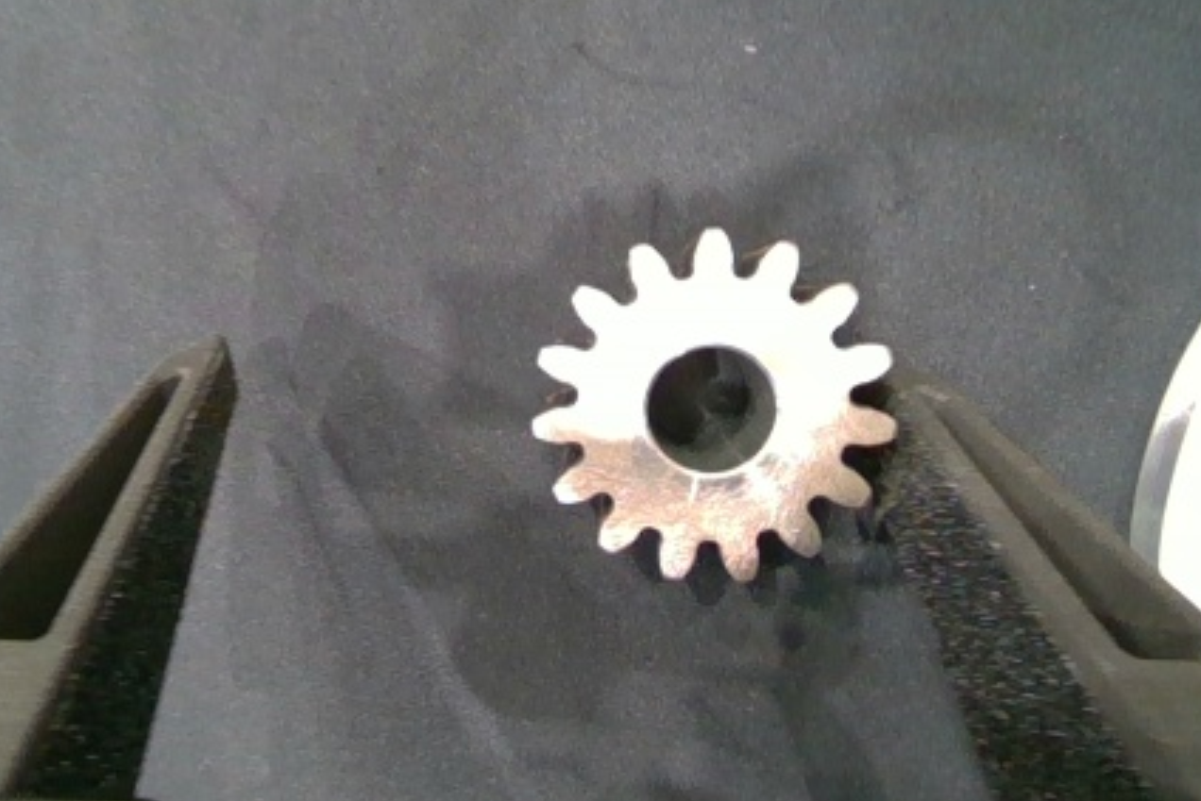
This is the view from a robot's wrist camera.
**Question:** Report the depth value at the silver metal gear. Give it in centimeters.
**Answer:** Somewhere near 11.4 cm.

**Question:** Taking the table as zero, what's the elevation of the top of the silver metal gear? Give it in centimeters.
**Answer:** Its top is 2.0 cm up.

